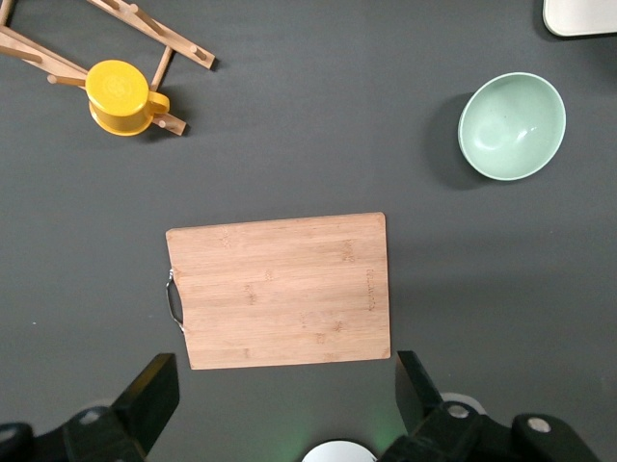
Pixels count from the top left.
The cutting board located at (280, 293) has a width of 12.7 in.
Between the yellow cup located at (125, 106) and the cutting board located at (280, 293), the one closer to the camera is the yellow cup.
The range from the camera to the pale green bowl located at (513, 119) is 20.1 in.
